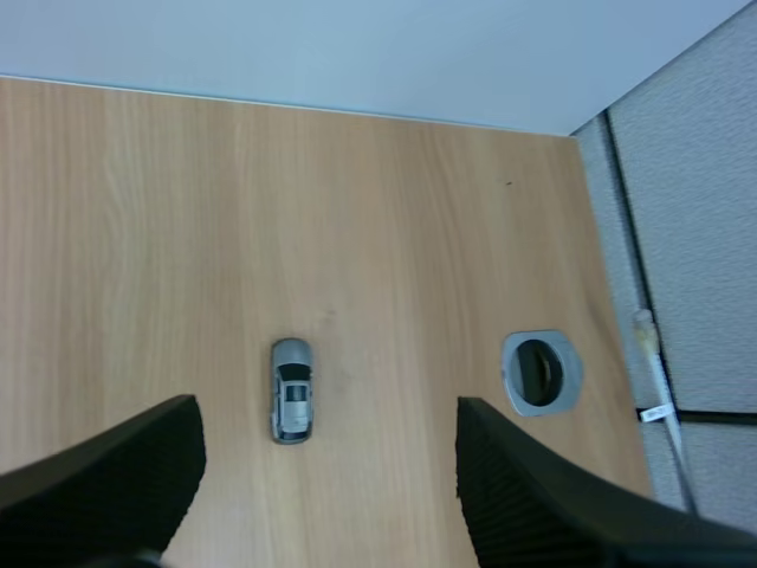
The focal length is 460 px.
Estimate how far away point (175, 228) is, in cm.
30.7
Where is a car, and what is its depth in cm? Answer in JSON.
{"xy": [290, 354], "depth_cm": 30.0}
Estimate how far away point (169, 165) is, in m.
0.314
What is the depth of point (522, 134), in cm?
43.3
